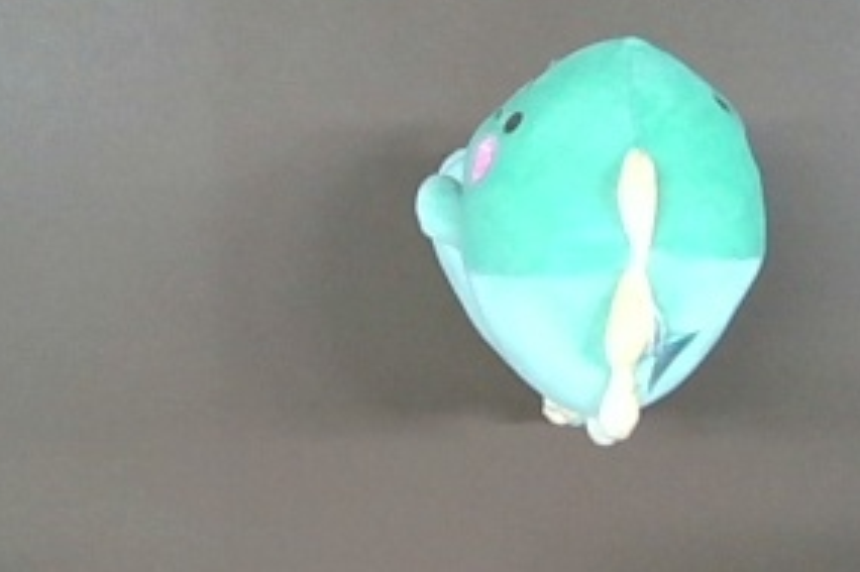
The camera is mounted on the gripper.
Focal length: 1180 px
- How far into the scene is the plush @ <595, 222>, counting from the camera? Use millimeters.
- 364 millimeters.
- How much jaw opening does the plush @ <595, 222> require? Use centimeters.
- 11.1 centimeters.
